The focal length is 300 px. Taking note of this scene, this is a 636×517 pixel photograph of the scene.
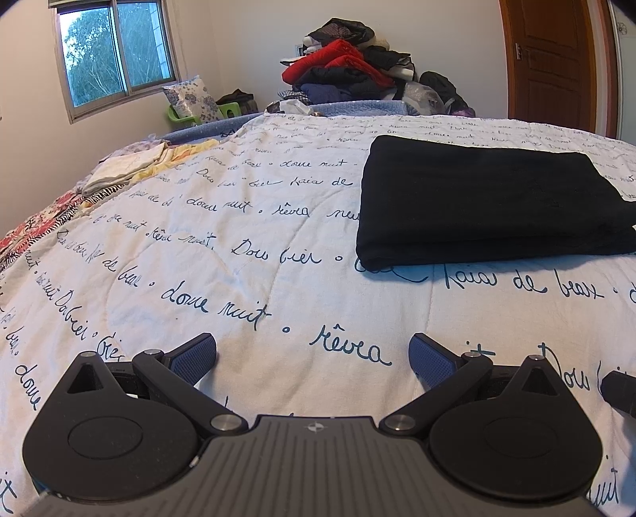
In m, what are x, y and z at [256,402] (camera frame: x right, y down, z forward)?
(-0.028, 0.063, 0.131)

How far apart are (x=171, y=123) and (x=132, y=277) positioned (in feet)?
7.99

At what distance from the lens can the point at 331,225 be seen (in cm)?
24.6

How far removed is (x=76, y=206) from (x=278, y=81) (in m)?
2.26

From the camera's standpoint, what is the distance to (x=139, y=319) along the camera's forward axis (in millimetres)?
184

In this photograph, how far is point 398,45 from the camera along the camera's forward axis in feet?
5.92

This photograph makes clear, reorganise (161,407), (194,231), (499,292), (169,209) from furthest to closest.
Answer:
(169,209)
(194,231)
(499,292)
(161,407)

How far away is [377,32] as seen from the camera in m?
1.78

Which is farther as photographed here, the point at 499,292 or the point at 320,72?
the point at 320,72

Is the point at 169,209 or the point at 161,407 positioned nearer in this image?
the point at 161,407

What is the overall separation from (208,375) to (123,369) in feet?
0.21

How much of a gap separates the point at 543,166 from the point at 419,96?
1821 mm

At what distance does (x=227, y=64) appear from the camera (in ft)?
7.59

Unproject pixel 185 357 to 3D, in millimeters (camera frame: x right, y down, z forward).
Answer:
(-54, 37, 114)

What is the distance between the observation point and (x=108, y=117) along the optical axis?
1.61 m

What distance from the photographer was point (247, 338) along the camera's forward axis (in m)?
0.16

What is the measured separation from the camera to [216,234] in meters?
0.26

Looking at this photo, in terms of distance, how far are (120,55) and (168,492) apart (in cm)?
275.7

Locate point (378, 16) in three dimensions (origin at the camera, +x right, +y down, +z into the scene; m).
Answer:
(0.499, -1.991, 1.691)

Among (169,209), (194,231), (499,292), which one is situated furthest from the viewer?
(169,209)

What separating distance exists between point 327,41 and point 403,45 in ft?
2.26

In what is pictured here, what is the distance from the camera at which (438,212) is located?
0.618 ft

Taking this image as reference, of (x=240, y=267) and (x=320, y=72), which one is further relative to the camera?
(x=320, y=72)
